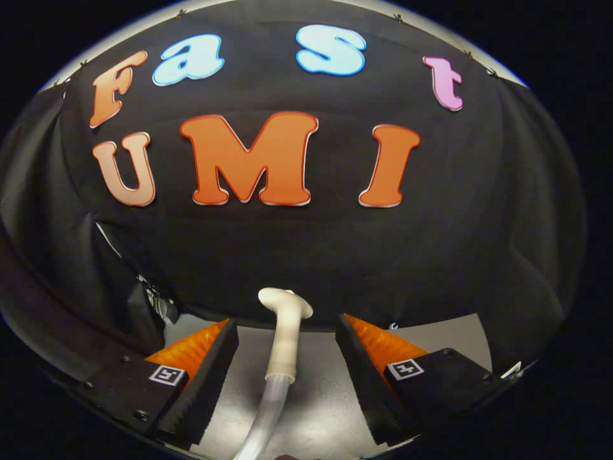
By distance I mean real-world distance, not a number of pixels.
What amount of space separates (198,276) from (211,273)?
83 millimetres

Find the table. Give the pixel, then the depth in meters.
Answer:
(439, 338), 0.284 meters

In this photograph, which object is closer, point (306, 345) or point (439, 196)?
point (306, 345)

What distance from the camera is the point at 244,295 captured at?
3.194ft

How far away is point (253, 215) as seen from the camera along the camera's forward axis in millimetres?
692

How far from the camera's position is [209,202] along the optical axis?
0.65 meters

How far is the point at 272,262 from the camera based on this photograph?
83.1 centimetres

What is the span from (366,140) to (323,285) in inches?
27.86

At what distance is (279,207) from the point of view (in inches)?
26.69

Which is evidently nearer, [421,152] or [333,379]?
[333,379]

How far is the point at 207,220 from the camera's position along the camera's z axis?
2.283ft

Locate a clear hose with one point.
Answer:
(264, 421)

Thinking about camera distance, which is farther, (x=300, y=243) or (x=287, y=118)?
(x=300, y=243)

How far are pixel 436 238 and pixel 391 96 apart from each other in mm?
687

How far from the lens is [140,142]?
47.1 centimetres

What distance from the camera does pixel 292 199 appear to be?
66.0cm

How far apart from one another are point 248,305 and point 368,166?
959 millimetres

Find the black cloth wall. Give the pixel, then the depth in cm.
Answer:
(280, 249), 78.9 cm

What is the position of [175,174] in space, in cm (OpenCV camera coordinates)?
(-42.2, -21.5, 56.9)

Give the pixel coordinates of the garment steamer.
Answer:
(283, 332)

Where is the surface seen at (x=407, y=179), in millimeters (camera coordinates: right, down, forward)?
(353, -200, 648)
